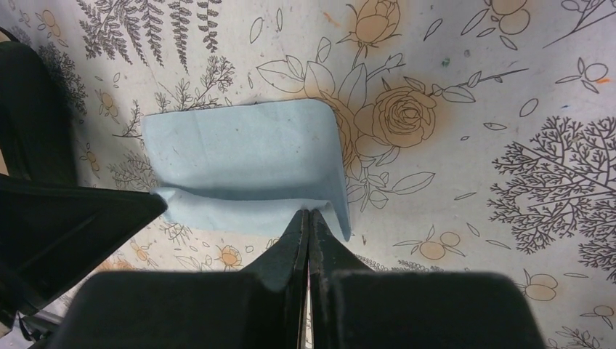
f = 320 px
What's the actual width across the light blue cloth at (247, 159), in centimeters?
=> 7.7 centimeters
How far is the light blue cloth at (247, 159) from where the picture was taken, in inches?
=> 7.0 inches
